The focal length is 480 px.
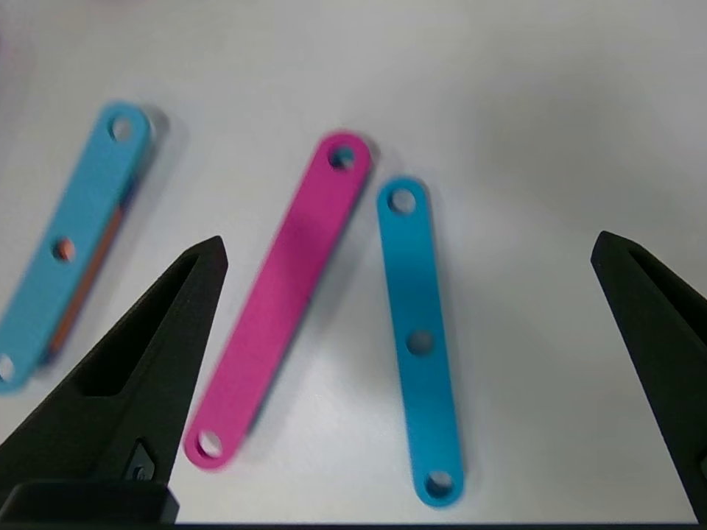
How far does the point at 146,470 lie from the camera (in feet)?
0.269

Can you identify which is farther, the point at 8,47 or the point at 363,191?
the point at 8,47

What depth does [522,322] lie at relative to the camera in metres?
0.167

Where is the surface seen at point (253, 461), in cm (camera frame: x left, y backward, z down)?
(3.7, -18.0, 7.4)

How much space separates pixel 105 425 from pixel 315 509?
12.4 cm

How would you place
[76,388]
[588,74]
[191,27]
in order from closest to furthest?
[76,388], [588,74], [191,27]

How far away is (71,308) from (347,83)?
136mm

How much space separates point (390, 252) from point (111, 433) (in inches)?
4.42

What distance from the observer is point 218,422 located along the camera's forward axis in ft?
0.561

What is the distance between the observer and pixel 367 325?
0.175m

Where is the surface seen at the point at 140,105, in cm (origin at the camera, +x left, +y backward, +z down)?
(8.3, -19.0, -6.2)

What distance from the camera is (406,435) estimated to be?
17.1cm

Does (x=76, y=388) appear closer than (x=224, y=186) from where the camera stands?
Yes

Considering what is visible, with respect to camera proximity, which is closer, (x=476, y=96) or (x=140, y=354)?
(x=140, y=354)

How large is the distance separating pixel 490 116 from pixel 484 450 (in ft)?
0.392

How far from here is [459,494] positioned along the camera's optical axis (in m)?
0.163

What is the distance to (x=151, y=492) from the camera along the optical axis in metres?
0.064

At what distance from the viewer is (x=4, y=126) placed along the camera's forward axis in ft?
0.652

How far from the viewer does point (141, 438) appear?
8.0 cm

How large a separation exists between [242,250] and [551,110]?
12.4 centimetres

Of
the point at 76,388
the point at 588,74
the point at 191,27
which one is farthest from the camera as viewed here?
the point at 191,27

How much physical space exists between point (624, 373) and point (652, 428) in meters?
0.021

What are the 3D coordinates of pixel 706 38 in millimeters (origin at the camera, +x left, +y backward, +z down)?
(-123, -161, -79)
